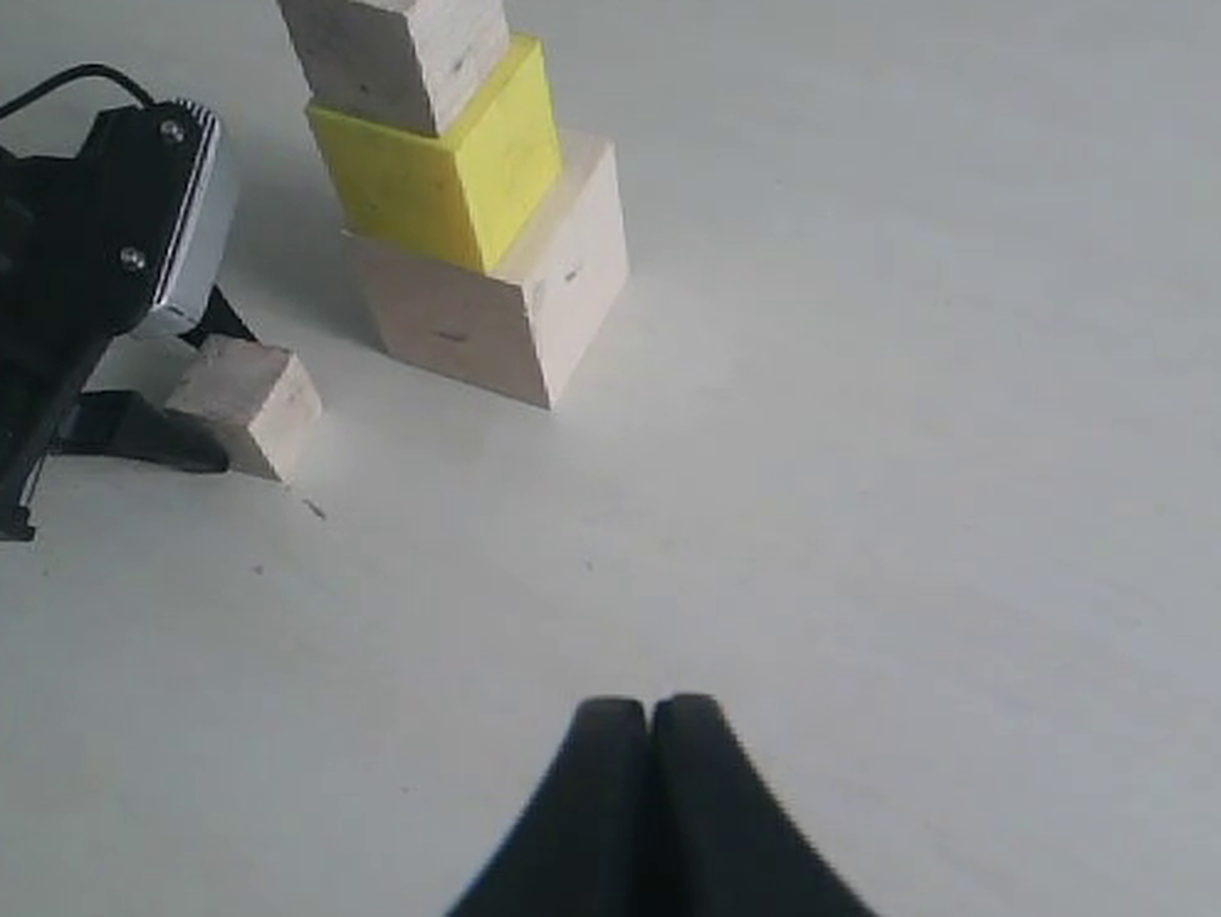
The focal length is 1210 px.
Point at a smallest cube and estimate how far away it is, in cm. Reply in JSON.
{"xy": [245, 391], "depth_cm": 48.1}
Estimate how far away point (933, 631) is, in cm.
44.2
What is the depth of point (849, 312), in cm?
52.5
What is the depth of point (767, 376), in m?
0.510
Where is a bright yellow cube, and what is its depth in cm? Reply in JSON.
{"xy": [453, 198], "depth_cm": 41.7}
